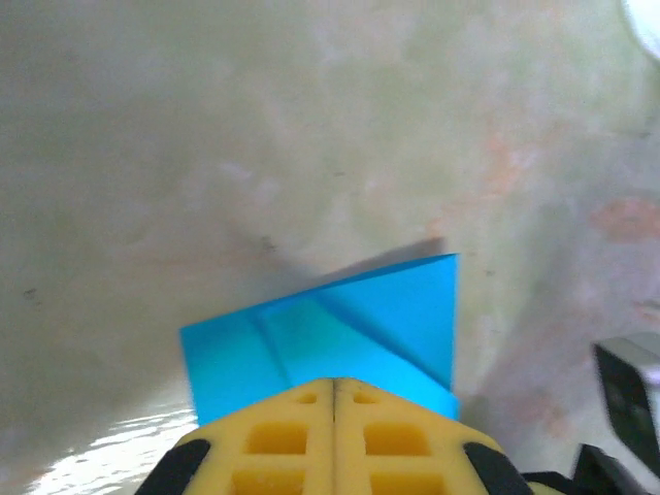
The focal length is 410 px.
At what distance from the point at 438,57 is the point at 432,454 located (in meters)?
0.12

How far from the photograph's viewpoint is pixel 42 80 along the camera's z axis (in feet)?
0.25

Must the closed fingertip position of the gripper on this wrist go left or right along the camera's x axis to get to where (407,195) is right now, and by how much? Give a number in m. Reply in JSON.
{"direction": "right", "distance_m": 0.025}

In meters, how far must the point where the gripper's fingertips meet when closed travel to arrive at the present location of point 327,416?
0.02

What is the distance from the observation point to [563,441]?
24.5cm

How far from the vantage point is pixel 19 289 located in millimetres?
79

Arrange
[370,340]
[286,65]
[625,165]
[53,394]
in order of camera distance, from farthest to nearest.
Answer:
[625,165], [370,340], [286,65], [53,394]

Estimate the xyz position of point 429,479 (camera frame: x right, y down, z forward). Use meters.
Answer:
(0.014, 0.034, 0.059)

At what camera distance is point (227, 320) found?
0.10 meters

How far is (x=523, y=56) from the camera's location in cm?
16.6

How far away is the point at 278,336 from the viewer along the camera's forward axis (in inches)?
4.42

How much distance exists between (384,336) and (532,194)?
0.11 meters

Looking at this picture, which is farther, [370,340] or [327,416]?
[370,340]

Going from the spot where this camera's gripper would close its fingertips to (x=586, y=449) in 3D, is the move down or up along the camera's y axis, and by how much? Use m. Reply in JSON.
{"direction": "down", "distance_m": 0.066}

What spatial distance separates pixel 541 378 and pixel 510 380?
3.2 cm

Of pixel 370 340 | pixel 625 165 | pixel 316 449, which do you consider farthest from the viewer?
pixel 625 165

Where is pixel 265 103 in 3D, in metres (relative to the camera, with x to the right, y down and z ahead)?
(-0.017, -0.037, 0.103)

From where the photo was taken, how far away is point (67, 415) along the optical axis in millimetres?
86

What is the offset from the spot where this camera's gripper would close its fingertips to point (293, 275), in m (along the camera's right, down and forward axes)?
(-0.012, -0.022, 0.020)

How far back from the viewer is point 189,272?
0.321ft

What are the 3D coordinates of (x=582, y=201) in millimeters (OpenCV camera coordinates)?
(135, -24, 215)

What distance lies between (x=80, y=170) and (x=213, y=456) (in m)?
0.06

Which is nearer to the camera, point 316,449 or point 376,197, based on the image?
point 316,449

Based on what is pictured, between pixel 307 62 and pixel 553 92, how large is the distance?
0.436 feet

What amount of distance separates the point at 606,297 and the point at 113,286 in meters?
0.28

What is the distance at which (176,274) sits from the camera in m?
0.10

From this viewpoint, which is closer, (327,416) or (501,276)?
(327,416)
